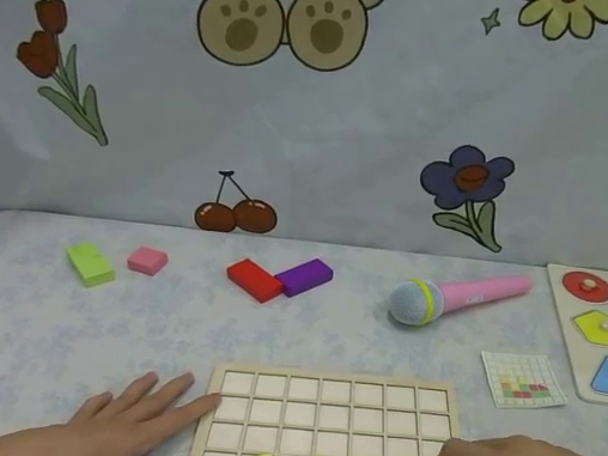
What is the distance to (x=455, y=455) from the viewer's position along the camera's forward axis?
1.162 ft

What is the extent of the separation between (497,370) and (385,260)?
20.1cm

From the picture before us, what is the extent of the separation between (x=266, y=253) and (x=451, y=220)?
0.22 meters

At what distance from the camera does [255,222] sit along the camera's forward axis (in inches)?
27.39

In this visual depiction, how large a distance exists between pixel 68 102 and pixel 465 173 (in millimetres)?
413

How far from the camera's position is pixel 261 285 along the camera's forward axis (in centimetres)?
60.4

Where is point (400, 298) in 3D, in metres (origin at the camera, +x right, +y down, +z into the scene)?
(0.098, 0.080, 0.563)

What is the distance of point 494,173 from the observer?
0.60 meters

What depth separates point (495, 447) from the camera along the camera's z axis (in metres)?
0.34

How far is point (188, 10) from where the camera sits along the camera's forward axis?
530 mm

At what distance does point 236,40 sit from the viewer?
0.56m

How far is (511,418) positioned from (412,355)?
11.3 centimetres

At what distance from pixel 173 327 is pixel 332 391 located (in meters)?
0.18

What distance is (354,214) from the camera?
666 mm

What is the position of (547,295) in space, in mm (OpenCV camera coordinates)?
(278, 84, 618)

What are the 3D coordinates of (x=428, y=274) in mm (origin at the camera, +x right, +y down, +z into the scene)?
(144, 59, 637)

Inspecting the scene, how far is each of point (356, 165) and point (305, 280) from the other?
0.491 ft

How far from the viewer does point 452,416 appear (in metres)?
0.47
